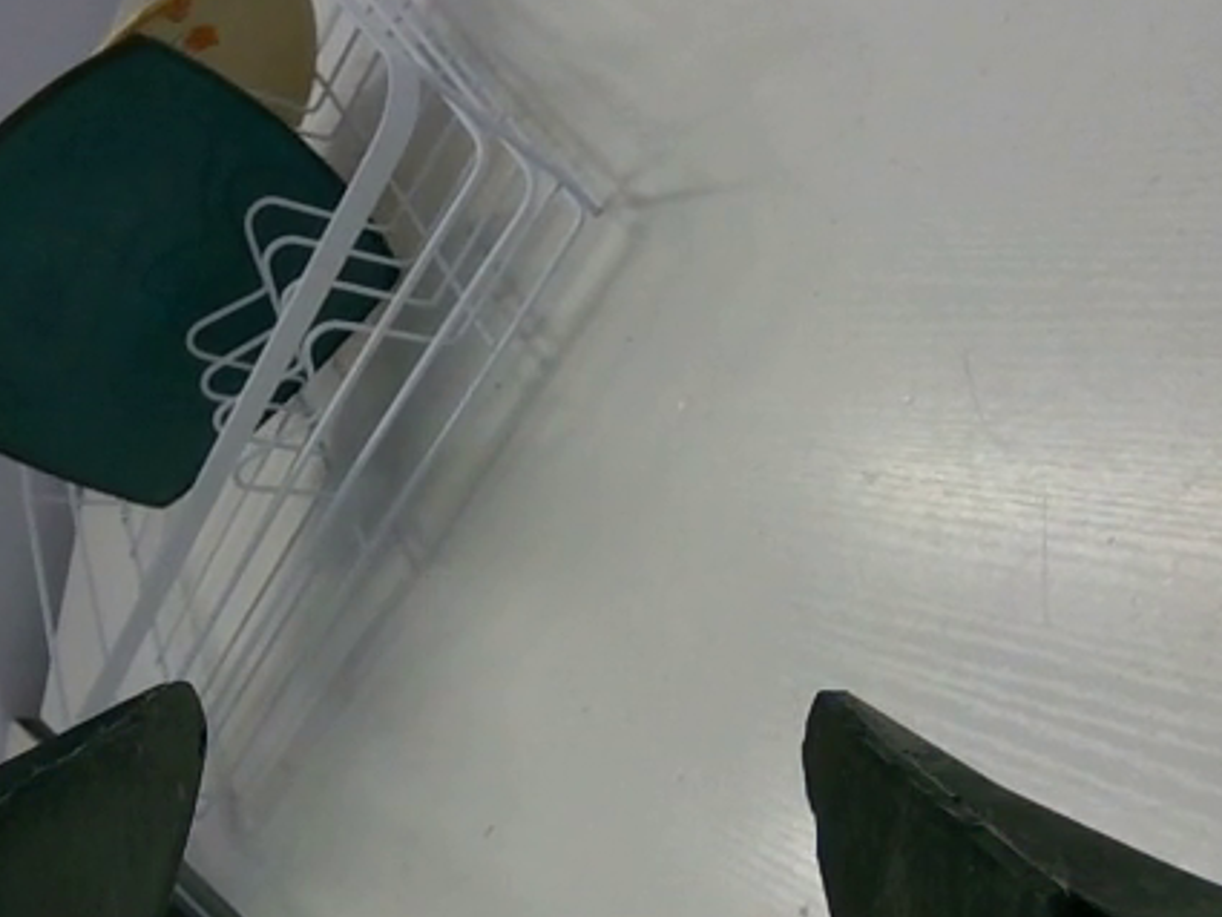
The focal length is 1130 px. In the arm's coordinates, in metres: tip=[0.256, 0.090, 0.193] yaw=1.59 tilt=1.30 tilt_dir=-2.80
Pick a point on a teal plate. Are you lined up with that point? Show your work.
Teal plate: at (87, 260)
Spot straight below the gripper: (1107, 783)
Error right in the picture ≈ -0.288 m
Error up in the picture ≈ 0.209 m
Picture right, in the arm's axes = (cos(yaw), sin(yaw)) = (cos(1.59), sin(1.59)) = (-0.019, 1.000)
Picture up, in the arm's axes = (-sin(yaw), cos(yaw)) = (-1.000, -0.019)
Move = error right × picture right + error up × picture up = -0.288 × (-0.019, 1.000) + 0.209 × (-1.000, -0.019) = (-0.204, -0.292) m
Goal = tip + move = (0.256, 0.090) + (-0.204, -0.292) = (0.052, -0.202) m
Distance to move = √((-0.204)² + (-0.292)²) = 0.356 m
Lined up (within 0.02 m)? 0.356 ≥ 0.02, so no
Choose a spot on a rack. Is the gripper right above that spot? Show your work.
Rack: at (461, 173)
Spot straight below the gripper: (1107, 783)
Error right in the picture ≈ -0.241 m
Error up in the picture ≈ 0.284 m
Picture right, in the arm's axes = (cos(yaw), sin(yaw)) = (cos(1.59), sin(1.59)) = (-0.019, 1.000)
Picture up, in the arm's axes = (-sin(yaw), cos(yaw)) = (-1.000, -0.019)
Move = error right × picture right + error up × picture up = -0.241 × (-0.019, 1.000) + 0.284 × (-1.000, -0.019) = (-0.279, -0.246) m
Goal = tip + move = (0.256, 0.090) + (-0.279, -0.246) = (-0.023, -0.156) m
Distance to move = √((-0.279)² + (-0.246)²) = 0.372 m
Lined up (within 0.02 m)? 0.372 ≥ 0.02, so no
